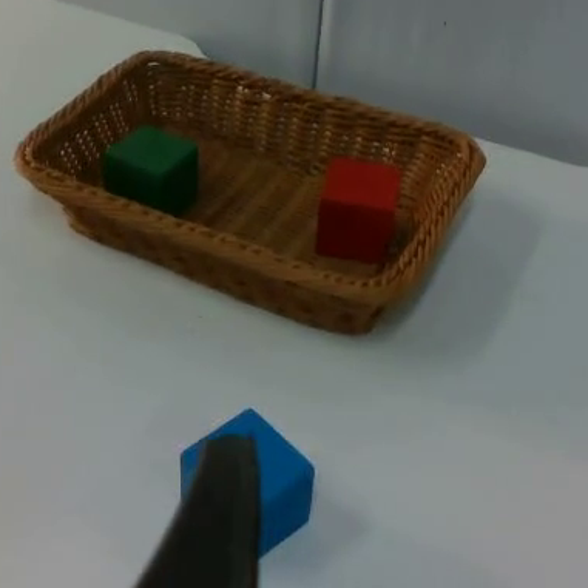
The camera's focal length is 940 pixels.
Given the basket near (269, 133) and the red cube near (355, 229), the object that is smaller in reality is the red cube.
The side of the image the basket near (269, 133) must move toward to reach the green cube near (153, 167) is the left.
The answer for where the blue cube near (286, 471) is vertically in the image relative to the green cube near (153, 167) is down.
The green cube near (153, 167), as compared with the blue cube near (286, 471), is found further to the left in the image.
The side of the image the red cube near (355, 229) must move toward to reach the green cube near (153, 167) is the left.
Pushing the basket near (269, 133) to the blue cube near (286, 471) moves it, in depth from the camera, closer
